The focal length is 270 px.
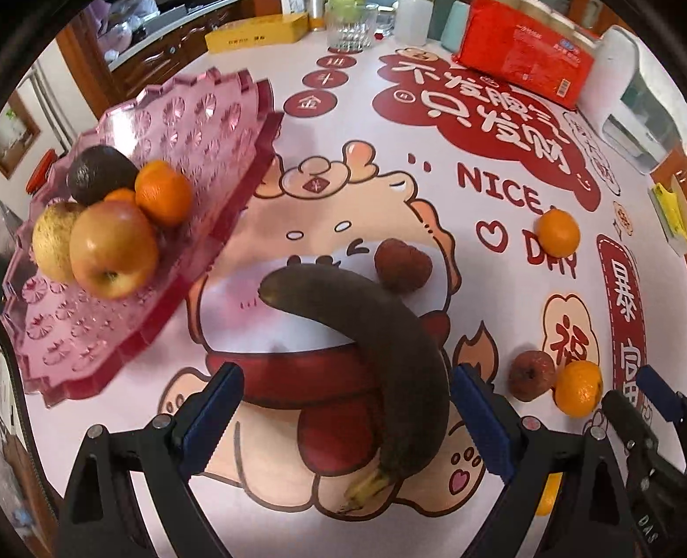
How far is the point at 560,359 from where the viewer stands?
14.4 cm

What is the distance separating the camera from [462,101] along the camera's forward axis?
0.847 feet

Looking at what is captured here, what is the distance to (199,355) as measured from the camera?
0.464ft

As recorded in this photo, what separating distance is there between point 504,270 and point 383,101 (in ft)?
0.689

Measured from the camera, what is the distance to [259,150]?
0.110 meters

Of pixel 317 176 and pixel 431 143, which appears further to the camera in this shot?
pixel 431 143

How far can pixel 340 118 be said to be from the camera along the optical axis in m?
0.225

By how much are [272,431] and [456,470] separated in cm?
11.0

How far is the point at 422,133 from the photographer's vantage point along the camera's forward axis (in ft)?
0.727

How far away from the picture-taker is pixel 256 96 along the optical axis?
0.137 m

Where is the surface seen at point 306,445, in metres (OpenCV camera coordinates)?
(-0.020, 0.090, 0.125)

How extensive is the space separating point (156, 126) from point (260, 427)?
267mm

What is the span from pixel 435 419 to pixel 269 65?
440 mm

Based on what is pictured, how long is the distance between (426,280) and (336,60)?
0.347m

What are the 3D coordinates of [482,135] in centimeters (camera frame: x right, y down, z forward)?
(14.7, -15.6, 23.0)

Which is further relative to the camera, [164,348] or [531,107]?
[531,107]

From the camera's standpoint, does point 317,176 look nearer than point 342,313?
No

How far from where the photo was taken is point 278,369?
0.462 feet

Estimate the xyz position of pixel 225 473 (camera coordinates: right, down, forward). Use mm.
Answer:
(-69, 111, 115)

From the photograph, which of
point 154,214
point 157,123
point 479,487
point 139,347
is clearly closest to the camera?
point 139,347

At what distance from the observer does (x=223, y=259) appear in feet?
0.543

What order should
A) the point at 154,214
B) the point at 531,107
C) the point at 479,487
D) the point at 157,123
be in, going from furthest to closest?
1. the point at 531,107
2. the point at 157,123
3. the point at 154,214
4. the point at 479,487

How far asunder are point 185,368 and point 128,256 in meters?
0.075
